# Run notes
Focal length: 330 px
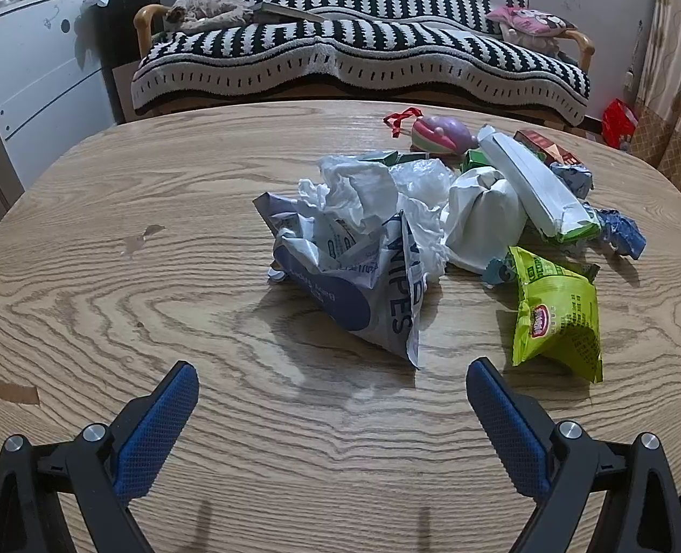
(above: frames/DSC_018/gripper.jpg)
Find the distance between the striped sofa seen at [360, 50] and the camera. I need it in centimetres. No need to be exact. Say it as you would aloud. Eighty centimetres
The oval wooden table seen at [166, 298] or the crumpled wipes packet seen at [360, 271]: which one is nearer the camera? The crumpled wipes packet
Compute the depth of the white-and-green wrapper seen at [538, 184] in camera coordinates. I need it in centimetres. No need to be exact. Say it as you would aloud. Twenty centimetres
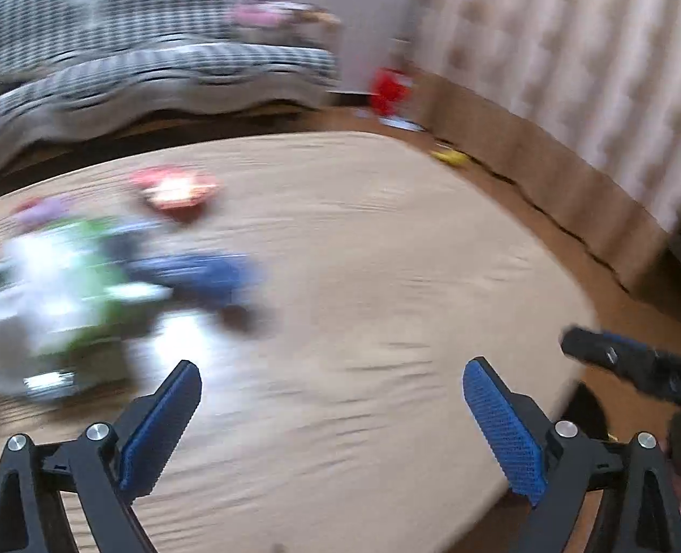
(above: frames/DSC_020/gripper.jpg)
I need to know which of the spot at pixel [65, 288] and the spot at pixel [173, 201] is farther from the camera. The spot at pixel [173, 201]
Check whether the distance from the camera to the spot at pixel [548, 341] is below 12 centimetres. No
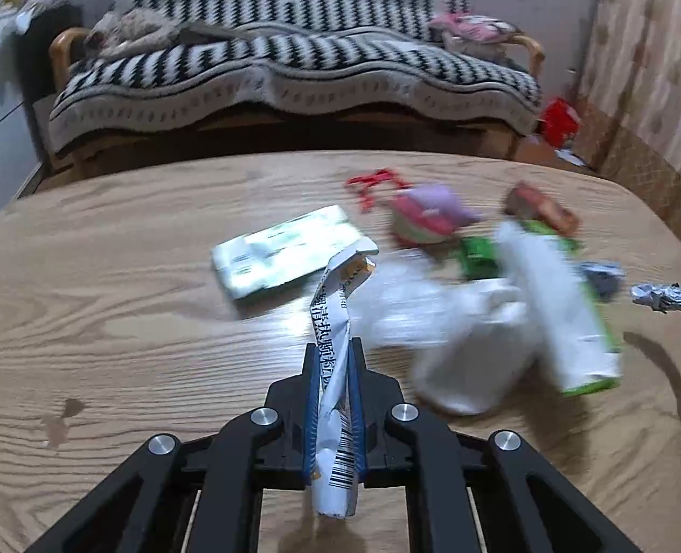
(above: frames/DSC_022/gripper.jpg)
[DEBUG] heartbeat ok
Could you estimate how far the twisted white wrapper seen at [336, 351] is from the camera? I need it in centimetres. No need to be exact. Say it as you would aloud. Twelve centimetres
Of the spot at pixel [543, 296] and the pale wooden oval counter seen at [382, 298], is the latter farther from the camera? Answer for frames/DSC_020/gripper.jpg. No
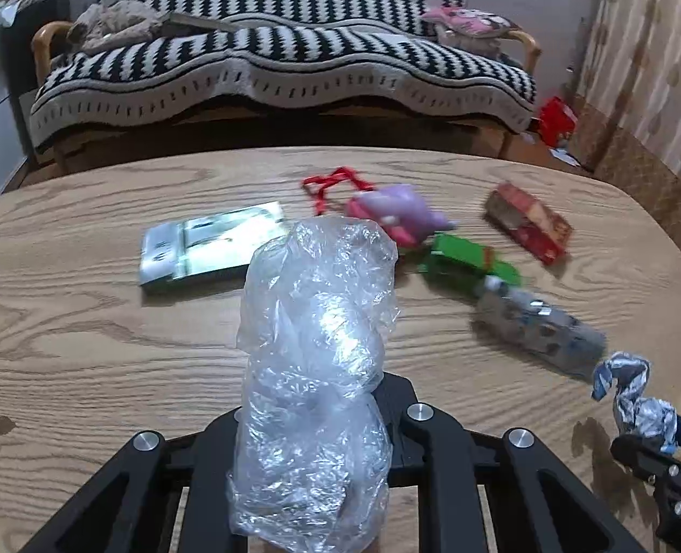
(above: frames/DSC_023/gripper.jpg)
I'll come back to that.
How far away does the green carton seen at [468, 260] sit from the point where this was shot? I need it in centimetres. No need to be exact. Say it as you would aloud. Twenty-one centimetres
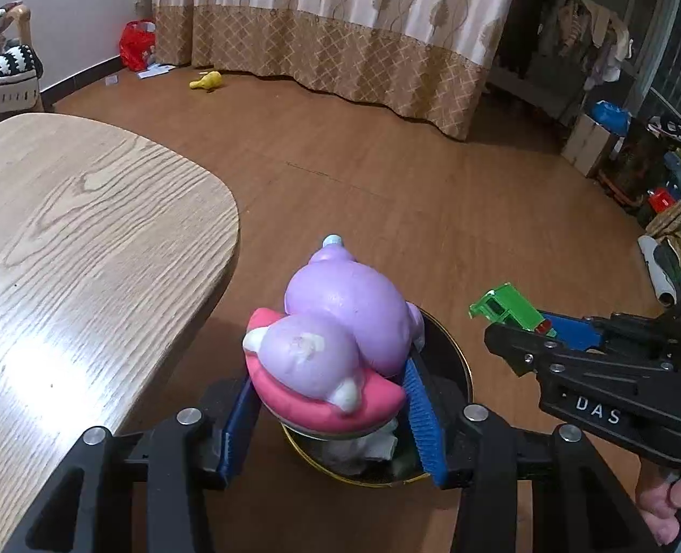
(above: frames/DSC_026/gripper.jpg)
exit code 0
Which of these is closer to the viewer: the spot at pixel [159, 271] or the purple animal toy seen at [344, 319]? The purple animal toy seen at [344, 319]
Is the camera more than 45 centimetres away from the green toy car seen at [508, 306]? No
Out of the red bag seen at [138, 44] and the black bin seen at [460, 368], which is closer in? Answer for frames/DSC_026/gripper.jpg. The black bin
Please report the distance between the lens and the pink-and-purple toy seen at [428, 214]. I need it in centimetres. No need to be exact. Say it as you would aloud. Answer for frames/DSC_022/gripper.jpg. Twenty-five centimetres
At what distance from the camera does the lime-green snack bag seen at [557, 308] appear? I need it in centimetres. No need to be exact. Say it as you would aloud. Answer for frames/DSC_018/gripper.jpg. Sixteen centimetres
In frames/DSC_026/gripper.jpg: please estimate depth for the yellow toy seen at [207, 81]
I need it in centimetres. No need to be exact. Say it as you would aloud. One hundred thirty-four centimetres
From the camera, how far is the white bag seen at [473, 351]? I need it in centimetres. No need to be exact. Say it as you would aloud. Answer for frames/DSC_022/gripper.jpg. Sixteen centimetres
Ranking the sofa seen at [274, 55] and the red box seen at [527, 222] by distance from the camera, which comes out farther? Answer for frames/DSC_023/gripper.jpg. The sofa
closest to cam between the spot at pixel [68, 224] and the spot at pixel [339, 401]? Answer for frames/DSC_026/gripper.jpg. The spot at pixel [339, 401]
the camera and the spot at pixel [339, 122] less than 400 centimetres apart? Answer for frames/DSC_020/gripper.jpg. Yes
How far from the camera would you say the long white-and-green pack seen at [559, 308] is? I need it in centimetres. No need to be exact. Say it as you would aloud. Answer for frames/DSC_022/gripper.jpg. Sixteen centimetres
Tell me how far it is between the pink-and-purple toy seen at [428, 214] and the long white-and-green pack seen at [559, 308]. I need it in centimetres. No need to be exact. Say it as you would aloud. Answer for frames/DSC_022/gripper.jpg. Thirteen centimetres
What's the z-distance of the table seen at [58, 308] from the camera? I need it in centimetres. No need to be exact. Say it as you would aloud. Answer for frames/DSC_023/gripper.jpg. Seventeen centimetres
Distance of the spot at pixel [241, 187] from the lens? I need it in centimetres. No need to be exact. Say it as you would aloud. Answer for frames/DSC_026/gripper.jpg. Ninety-three centimetres
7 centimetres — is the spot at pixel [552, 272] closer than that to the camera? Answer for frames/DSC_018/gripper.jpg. No
